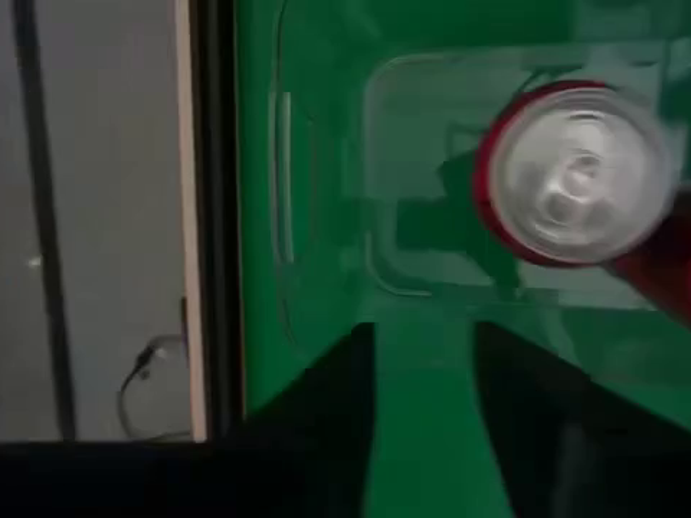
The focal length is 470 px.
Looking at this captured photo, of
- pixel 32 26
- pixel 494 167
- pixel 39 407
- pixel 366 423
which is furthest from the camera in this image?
pixel 39 407

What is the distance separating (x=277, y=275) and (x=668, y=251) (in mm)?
227

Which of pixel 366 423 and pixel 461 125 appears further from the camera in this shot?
pixel 461 125

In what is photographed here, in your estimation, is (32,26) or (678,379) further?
(32,26)

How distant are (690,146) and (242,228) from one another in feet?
0.884

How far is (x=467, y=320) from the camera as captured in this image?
287 mm

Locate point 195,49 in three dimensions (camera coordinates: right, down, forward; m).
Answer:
(-0.089, -0.124, 0.283)

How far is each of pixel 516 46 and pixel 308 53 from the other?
0.122m

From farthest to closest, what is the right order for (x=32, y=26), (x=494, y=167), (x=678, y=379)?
(x=32, y=26) > (x=678, y=379) > (x=494, y=167)

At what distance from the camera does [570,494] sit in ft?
0.200

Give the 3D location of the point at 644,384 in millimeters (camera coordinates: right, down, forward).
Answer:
(179, 76, 265)

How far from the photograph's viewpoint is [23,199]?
1440 mm

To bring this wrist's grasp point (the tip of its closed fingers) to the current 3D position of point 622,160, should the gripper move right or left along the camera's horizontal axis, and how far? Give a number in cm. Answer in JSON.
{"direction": "right", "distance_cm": 6.9}

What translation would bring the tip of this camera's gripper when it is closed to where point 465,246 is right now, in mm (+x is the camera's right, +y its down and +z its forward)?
(56, -27, 172)

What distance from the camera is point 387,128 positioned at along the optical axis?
0.281 meters

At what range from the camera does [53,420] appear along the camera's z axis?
1568mm

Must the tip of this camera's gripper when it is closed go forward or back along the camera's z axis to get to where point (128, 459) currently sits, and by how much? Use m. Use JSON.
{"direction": "back", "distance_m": 0.072}

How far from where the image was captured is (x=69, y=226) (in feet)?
4.632

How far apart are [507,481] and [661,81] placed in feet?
0.813

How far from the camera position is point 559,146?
14.3 centimetres

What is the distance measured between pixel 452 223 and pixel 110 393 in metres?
1.509

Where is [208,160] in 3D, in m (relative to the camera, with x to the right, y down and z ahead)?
(-0.085, -0.061, 0.296)

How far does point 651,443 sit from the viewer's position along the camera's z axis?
51 millimetres

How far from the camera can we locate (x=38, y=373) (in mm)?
1549

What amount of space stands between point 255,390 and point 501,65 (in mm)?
266

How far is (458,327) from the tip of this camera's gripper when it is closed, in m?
0.190

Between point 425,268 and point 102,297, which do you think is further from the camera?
point 102,297
